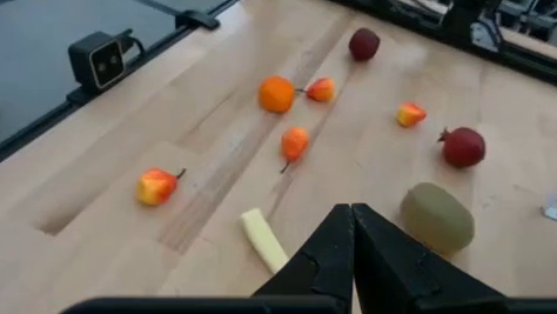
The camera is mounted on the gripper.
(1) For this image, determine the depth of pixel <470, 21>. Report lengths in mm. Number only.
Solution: 638
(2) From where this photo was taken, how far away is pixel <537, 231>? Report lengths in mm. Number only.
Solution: 388
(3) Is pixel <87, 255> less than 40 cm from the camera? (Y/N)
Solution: Y
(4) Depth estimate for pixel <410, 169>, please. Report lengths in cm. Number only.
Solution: 42.5
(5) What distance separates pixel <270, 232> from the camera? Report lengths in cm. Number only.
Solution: 32.7
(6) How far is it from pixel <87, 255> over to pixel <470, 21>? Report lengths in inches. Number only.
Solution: 26.2
